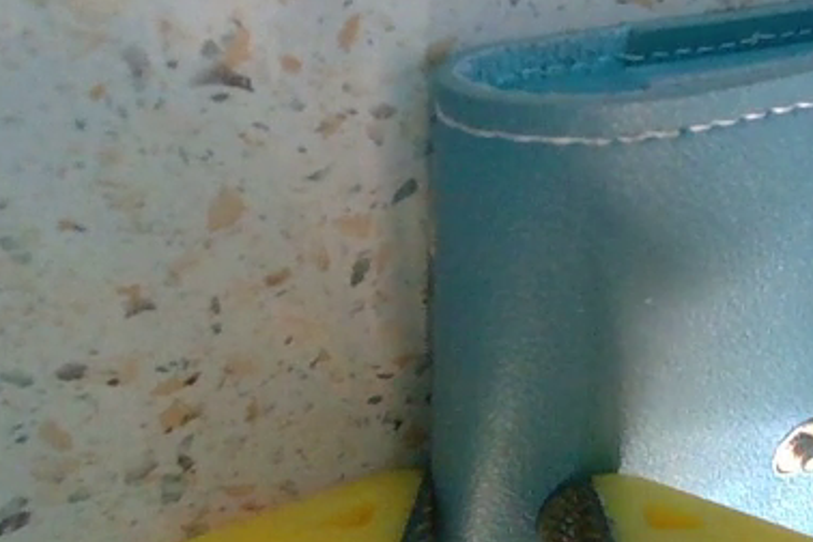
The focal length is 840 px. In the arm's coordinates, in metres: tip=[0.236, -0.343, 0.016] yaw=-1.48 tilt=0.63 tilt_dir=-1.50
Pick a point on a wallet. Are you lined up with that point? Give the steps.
Wallet: pixel (715, 226)
Spot straight below the gripper: (508, 512)
Error right in the image: about 0.016 m
Error up in the image: about 0.036 m
Image right, in the arm's axes = (cos(yaw), sin(yaw)) = (cos(-1.48), sin(-1.48)) = (0.091, -0.996)
Image up, in the arm's axes = (-sin(yaw), cos(yaw)) = (0.996, 0.091)
Move = error right * image right + error up * image up = 0.016 * (0.091, -0.996) + 0.036 * (0.996, 0.091) = (0.037, -0.013) m
Target = tip + move = (0.236, -0.343) + (0.037, -0.013) = (0.273, -0.356) m
Distance to move = sqrt(0.037^2 + (-0.013)^2) = 0.039 m
Lined up (within 0.02 m)? 0.039 >= 0.02, so no
